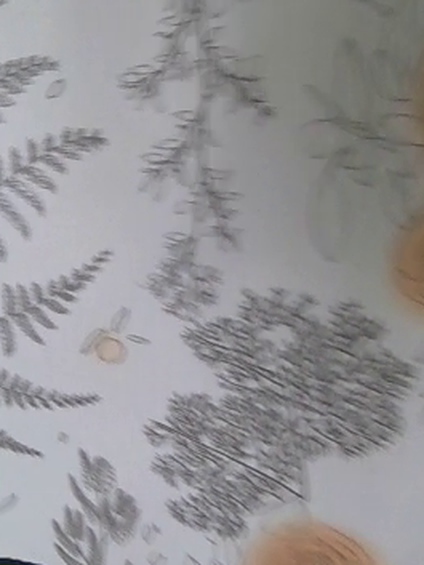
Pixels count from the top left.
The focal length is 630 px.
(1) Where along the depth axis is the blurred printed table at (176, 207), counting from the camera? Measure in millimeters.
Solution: Somewhere near 150 mm.
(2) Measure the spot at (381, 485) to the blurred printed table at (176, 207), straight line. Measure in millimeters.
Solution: That's roughly 94 mm.
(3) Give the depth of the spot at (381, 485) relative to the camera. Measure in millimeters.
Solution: Approximately 171 mm.
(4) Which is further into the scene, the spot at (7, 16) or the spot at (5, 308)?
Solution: Looks like the spot at (5, 308).
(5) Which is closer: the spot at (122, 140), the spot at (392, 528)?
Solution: The spot at (122, 140) is closest.
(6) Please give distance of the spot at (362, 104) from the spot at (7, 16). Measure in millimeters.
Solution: About 82 mm, straight-line.
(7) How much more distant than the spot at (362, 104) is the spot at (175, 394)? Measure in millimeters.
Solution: That's about 38 mm.
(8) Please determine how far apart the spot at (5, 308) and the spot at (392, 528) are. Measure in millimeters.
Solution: About 123 mm apart.
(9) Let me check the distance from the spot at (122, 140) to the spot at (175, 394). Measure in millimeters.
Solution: The distance is about 69 mm.
